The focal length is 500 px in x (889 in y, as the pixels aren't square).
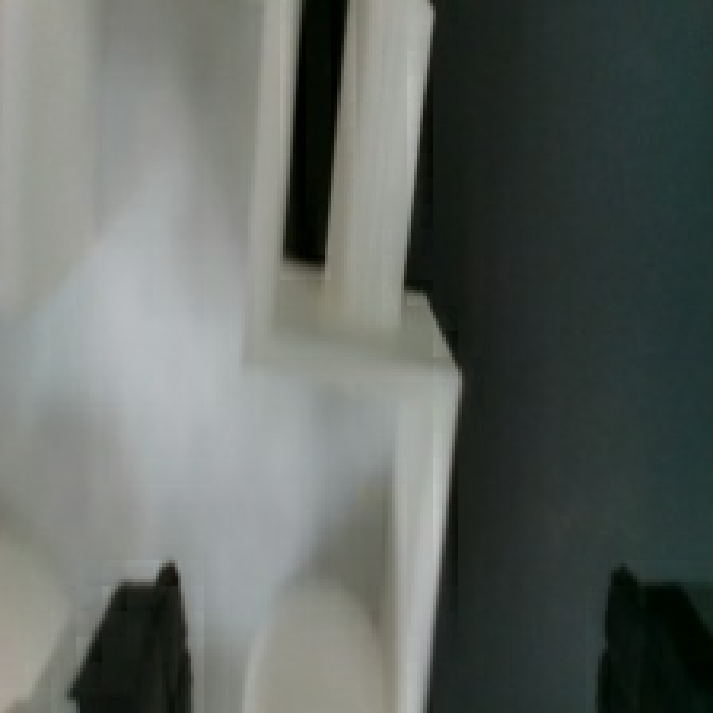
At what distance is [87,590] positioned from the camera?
0.110 metres

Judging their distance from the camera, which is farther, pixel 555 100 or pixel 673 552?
pixel 673 552

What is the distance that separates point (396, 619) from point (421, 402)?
31mm

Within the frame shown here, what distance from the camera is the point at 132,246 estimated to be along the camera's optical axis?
0.099 metres

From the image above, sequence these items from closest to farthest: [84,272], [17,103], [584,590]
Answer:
1. [17,103]
2. [84,272]
3. [584,590]

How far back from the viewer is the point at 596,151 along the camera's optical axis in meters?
0.106

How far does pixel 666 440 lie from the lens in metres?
0.119

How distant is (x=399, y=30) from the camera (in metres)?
0.079

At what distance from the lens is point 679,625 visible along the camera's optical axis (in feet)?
0.231

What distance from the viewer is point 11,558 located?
0.106m

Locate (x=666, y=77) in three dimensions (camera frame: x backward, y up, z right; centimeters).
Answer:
(-10.5, 3.2, 6.4)

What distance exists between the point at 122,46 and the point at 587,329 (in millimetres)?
101

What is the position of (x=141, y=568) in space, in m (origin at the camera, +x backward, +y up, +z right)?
(-0.110, -0.027, -0.048)

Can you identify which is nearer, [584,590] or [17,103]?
[17,103]

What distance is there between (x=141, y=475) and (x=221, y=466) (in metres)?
0.016

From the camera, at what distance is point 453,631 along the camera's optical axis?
0.122 meters

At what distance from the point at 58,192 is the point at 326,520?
0.062m

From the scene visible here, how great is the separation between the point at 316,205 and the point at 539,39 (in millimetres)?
49

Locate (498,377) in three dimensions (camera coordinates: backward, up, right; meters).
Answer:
(-0.112, -0.003, 0.031)

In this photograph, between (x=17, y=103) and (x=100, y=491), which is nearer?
(x=17, y=103)

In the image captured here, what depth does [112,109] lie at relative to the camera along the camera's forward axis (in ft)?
0.311

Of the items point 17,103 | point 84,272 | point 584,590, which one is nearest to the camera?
point 17,103
